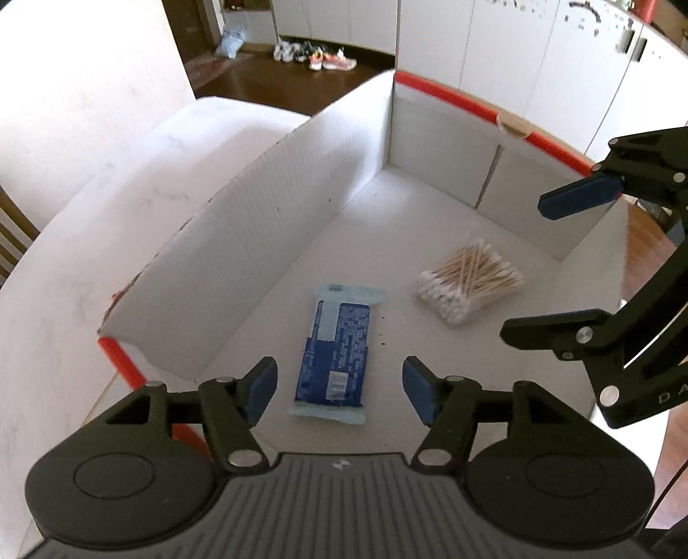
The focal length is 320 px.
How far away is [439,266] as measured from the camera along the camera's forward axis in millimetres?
243

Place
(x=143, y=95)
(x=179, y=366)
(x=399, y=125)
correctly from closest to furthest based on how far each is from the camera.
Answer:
(x=179, y=366) < (x=399, y=125) < (x=143, y=95)

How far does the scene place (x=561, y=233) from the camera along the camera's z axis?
0.219 meters

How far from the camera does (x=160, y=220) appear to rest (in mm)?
284

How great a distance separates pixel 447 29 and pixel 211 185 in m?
1.665

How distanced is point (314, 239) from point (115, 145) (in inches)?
39.79

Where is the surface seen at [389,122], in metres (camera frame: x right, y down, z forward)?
(0.039, -0.135, 0.252)

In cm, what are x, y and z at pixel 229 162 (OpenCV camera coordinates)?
(-12.5, -12.7, 31.7)

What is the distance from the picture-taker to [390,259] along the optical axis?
0.249 m

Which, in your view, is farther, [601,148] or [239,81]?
[239,81]

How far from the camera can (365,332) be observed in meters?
0.213

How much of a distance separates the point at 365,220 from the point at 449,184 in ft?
0.275

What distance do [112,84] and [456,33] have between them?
5.128ft

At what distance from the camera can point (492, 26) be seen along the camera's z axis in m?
1.074

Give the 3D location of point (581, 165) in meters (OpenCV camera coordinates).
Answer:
(0.162, -0.079, 0.165)

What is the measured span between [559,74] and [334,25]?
1.367m

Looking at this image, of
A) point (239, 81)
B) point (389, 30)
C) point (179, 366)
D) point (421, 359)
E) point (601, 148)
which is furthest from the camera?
point (239, 81)

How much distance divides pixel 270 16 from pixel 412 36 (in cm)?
111.7

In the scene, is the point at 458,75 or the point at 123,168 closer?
the point at 123,168

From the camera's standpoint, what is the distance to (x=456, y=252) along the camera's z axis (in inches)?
9.36

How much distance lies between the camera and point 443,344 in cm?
21.7

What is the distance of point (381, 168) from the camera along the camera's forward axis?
11.37 inches
